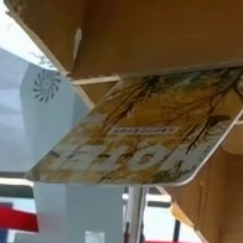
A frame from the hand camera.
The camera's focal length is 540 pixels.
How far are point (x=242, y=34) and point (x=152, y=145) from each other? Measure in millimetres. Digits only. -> 44
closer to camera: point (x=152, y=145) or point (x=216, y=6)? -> point (x=152, y=145)
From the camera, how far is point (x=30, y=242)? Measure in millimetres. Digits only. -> 1217
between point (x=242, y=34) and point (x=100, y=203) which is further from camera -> point (x=100, y=203)
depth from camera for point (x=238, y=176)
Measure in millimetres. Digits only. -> 282
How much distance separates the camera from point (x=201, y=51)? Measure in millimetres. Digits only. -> 162
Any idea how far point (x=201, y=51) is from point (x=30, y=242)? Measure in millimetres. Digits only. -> 1118
